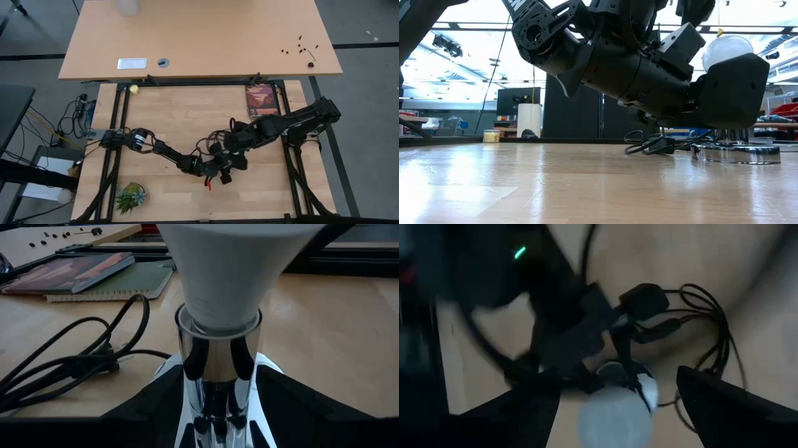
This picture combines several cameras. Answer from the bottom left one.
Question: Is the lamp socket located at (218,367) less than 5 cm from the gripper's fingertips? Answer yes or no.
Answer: Yes

